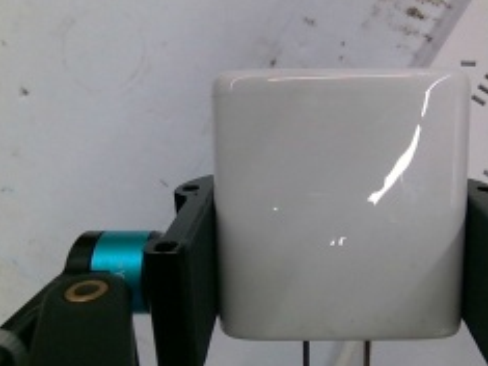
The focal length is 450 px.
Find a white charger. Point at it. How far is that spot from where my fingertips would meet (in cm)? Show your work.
Where the fingertips would meet: pixel (333, 214), depth ≈ 11.2 cm
White charger: pixel (339, 192), depth ≈ 9.1 cm
Forward = object depth - fingertip depth = 9.1 - 11.2 = -2.1 cm
Right of the fingertips ≈ -0.1 cm
Down from the fingertips ≈ -0.5 cm
Distance = √(forward² + right² + down²) = √((-2.1)² + (-0.1)² + (-0.5)²) = 2.2 cm
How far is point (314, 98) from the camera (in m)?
0.089
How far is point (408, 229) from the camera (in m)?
0.091
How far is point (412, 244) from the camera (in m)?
0.092
